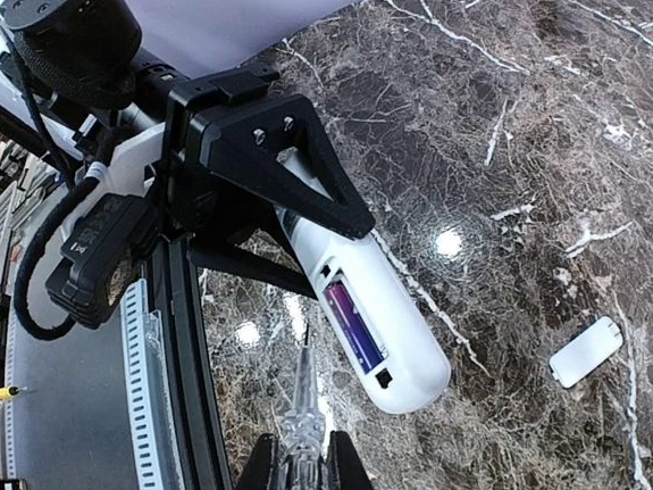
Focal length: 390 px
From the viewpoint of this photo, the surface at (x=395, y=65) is 43.0 cm away.
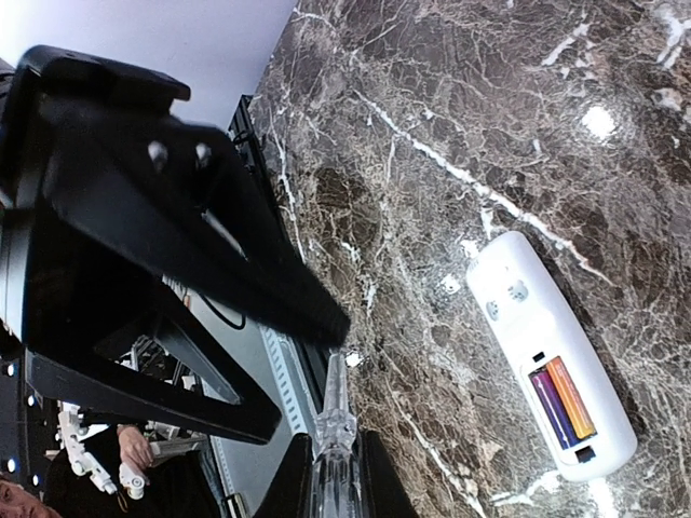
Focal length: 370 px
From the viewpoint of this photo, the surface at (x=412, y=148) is 26.9 cm away.
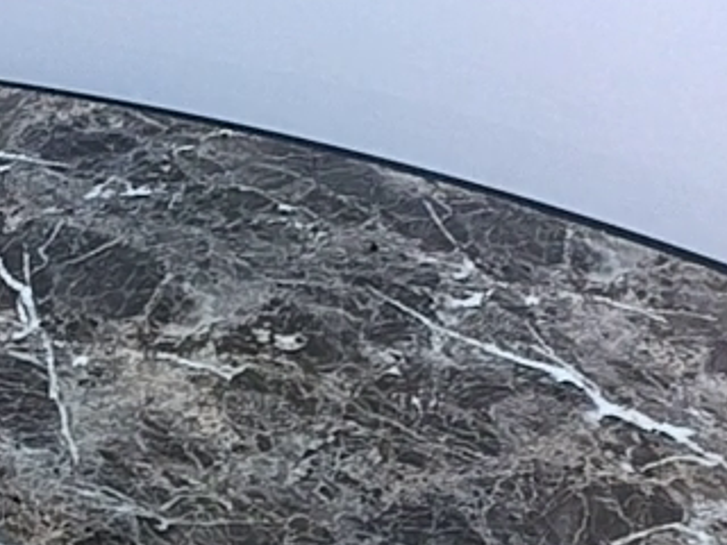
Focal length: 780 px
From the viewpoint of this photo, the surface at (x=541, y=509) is 34.8 cm away.
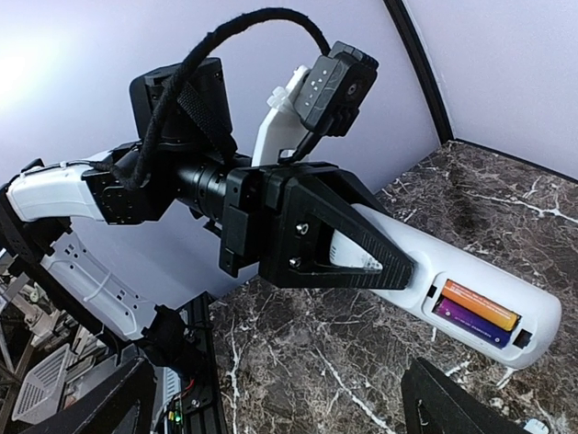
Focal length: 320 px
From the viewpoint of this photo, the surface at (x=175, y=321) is 47.5 cm away.
